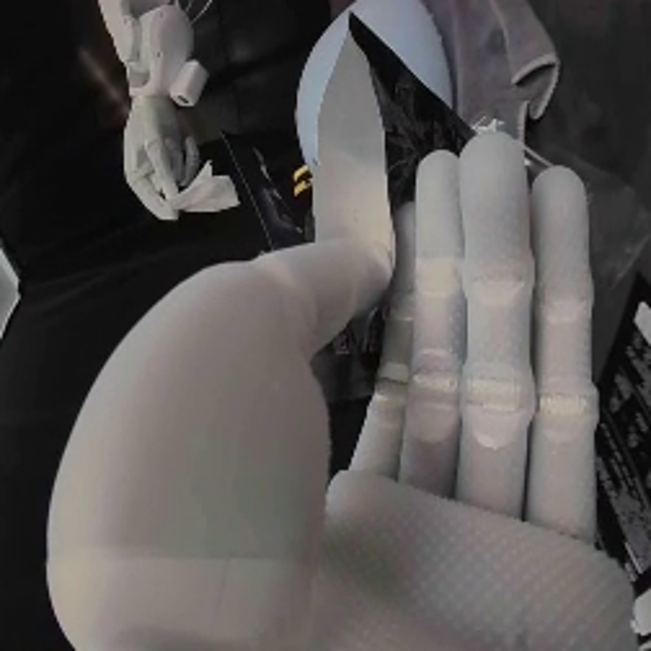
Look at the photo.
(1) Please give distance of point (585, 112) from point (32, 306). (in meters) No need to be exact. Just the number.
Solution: 1.78
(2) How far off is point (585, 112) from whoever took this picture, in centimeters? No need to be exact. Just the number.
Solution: 18
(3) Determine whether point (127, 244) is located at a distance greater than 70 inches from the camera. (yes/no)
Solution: no
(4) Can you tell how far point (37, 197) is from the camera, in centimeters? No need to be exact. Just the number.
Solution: 115
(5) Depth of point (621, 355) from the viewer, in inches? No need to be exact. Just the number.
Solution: 8
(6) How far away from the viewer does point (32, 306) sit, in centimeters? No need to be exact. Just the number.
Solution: 121
